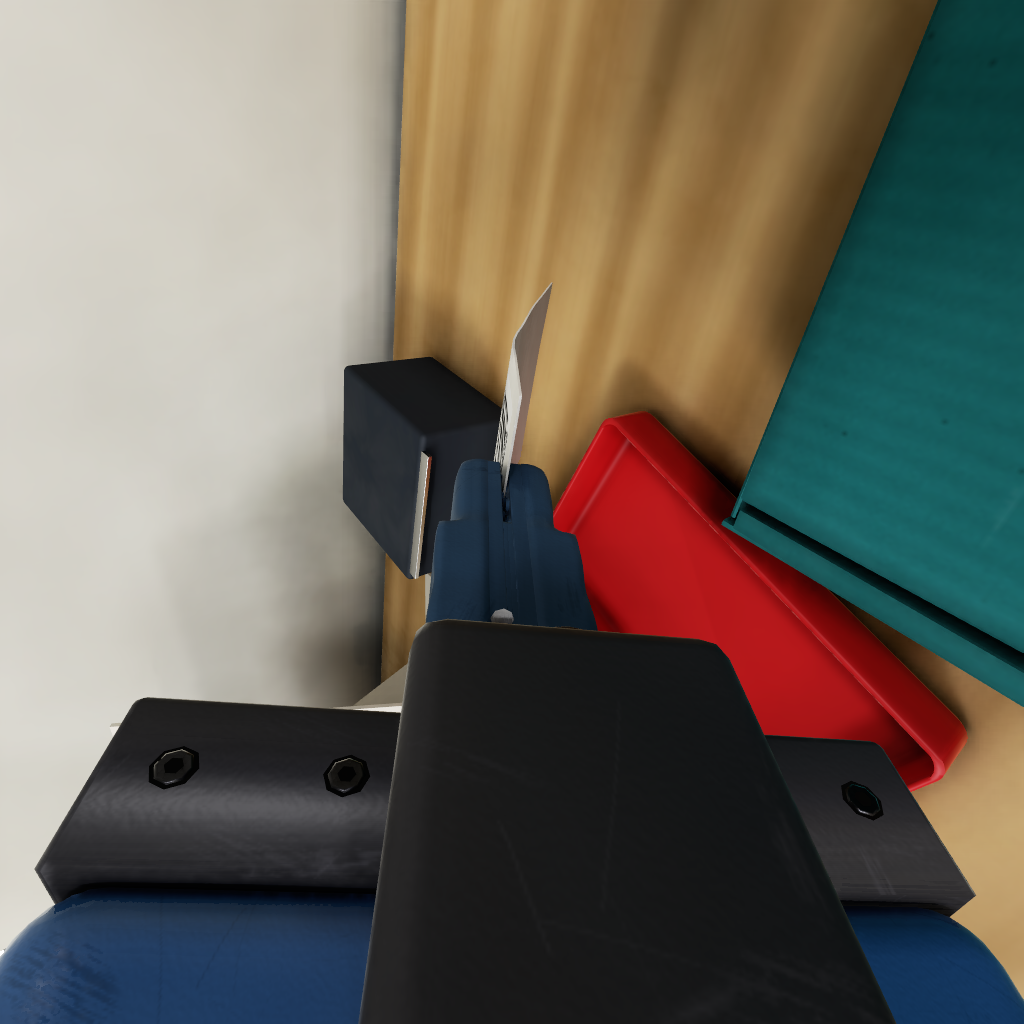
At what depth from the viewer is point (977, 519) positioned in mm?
146

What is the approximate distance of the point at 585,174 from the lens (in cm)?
30.6

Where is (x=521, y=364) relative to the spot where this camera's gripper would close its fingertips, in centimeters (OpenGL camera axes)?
(0.7, 4.7, -3.6)

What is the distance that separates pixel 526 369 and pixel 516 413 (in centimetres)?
8.8

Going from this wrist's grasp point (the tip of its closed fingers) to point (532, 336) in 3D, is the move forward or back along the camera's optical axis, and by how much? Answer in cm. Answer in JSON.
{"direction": "forward", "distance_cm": 4.7}

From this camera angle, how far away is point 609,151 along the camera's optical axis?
11.46 inches

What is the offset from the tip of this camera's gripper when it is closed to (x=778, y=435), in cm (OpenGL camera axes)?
(8.5, 2.2, -2.1)

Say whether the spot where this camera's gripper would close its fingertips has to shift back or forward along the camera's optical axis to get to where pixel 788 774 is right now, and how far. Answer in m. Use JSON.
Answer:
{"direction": "back", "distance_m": 0.086}

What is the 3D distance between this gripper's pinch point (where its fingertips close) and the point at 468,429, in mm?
225

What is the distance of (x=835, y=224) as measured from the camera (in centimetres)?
22.2

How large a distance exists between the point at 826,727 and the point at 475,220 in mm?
353

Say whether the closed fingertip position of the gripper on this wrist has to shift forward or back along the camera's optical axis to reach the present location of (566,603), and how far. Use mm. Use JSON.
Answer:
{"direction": "back", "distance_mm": 51}

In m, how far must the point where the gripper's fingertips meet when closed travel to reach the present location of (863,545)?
0.106

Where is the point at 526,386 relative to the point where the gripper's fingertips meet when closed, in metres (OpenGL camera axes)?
(0.010, 0.046, -0.067)

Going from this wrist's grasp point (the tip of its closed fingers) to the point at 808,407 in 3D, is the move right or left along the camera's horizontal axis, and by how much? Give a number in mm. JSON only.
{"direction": "right", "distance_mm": 90}

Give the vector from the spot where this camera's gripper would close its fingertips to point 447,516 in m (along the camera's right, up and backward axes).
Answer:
(-0.041, -0.005, -0.251)

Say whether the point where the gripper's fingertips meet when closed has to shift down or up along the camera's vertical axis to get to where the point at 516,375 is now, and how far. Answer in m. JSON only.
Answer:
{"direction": "up", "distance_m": 0.031}

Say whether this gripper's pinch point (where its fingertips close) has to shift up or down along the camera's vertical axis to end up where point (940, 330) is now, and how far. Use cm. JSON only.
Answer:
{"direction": "up", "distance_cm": 4.2}

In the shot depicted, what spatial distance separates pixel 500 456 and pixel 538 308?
0.071 meters

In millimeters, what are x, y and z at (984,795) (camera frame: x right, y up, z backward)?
(185, -111, -231)
